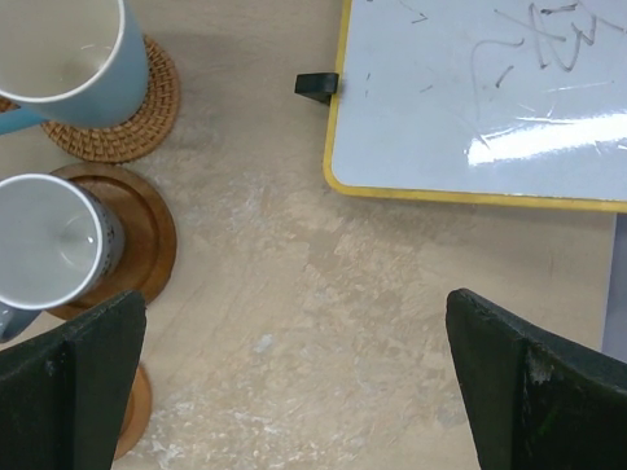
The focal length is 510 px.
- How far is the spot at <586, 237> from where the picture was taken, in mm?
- 383 millimetres.
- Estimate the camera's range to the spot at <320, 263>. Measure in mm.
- 362 millimetres.
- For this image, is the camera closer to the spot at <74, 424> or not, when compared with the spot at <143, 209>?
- Yes.
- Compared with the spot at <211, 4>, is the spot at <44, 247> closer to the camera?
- Yes.
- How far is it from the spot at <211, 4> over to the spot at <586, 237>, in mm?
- 323 millimetres.
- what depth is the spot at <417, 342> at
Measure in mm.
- 367 millimetres.
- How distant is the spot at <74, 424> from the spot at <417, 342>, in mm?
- 295 millimetres.
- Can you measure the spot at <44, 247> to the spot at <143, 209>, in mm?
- 66 millimetres.
